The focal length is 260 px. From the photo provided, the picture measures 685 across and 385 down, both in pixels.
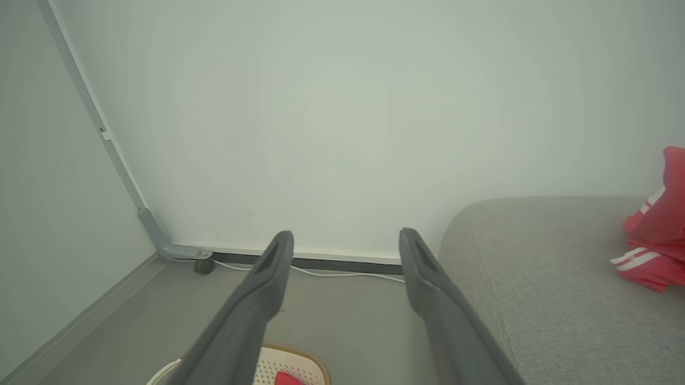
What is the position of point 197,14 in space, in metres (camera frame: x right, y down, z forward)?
(-0.320, -0.443, 0.571)

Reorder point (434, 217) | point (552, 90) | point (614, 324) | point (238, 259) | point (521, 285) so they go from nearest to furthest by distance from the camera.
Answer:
1. point (614, 324)
2. point (521, 285)
3. point (552, 90)
4. point (434, 217)
5. point (238, 259)

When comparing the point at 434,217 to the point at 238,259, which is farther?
the point at 238,259

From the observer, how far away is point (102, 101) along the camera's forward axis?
0.740 m

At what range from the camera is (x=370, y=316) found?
0.716 metres

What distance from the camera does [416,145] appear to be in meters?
0.625

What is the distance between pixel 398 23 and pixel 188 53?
492 millimetres

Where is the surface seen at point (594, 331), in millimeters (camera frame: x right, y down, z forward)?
(234, 110, 231)

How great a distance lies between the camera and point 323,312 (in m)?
0.744

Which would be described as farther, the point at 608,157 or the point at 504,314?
the point at 608,157

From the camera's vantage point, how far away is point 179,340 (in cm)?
70.3

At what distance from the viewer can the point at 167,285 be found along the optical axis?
0.907 m

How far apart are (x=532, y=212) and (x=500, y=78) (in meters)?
0.285

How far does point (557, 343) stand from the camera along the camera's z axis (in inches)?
9.27

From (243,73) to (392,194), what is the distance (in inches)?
18.68

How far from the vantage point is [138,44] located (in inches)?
24.87

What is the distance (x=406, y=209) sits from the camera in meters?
0.725

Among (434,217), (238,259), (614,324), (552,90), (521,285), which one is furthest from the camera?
(238,259)

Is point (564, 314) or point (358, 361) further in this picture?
point (358, 361)

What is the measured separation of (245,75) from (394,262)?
2.137ft

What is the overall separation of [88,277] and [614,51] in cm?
136.1

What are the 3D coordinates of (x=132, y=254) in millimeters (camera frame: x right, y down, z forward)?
(-703, 139, 871)

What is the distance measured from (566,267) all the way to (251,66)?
0.696m
